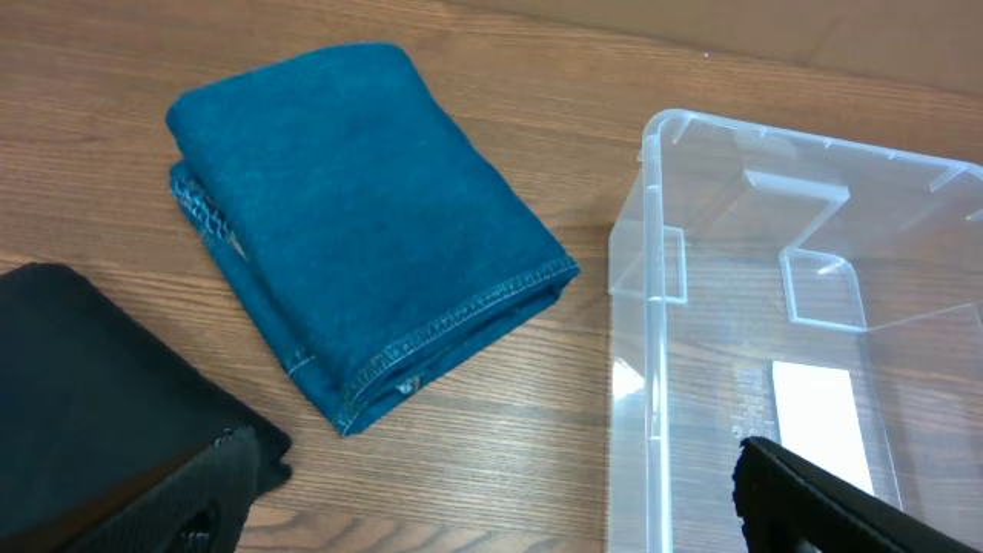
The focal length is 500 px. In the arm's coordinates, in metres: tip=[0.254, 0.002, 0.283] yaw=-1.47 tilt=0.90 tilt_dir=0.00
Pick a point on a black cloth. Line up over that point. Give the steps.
Black cloth: at (92, 383)
Where the gripper would land: (436, 496)
Gap right in the picture ≈ -0.227 m
Gap up in the picture ≈ 0.061 m
Picture right, in the arm's axes = (cos(yaw), sin(yaw)) = (cos(-1.47), sin(-1.47)) = (0.101, -0.995)
Picture up, in the arm's axes = (-sin(yaw), cos(yaw)) = (0.995, 0.101)
Move = gap right × picture right + gap up × picture up = -0.227 × (0.101, -0.995) + 0.061 × (0.995, 0.101) = (0.038, 0.232) m
Target = tip + move = (0.254, 0.002) + (0.038, 0.232) = (0.292, 0.234) m
Distance to move = √(0.038² + 0.232²) = 0.235 m
Already lined up (within 0.02 m)? 0.235 ≥ 0.02, so no
